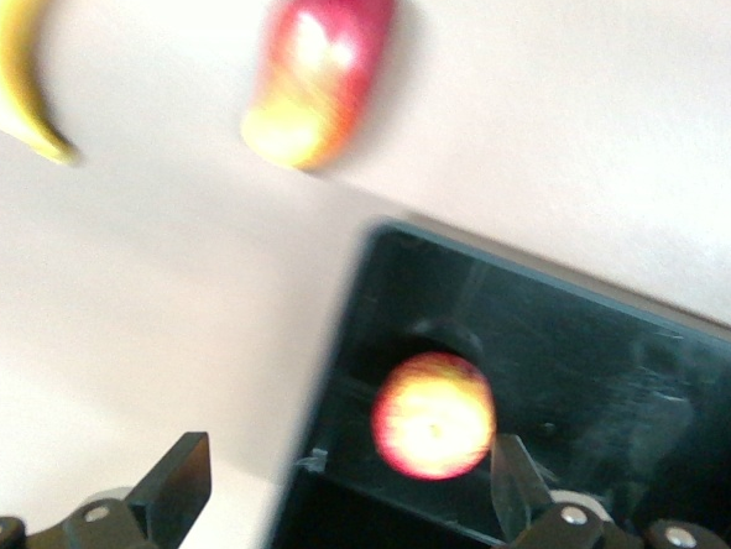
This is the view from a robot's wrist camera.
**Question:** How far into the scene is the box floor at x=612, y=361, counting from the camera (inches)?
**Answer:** 12.5 inches

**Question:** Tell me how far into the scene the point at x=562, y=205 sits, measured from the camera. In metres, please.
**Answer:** 0.301 metres

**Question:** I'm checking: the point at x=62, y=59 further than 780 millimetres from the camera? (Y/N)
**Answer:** N

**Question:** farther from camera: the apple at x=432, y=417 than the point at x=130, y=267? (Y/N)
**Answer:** N

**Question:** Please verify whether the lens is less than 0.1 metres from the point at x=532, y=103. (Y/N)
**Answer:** N

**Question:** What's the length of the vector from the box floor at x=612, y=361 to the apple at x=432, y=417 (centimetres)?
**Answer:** 13.7 centimetres

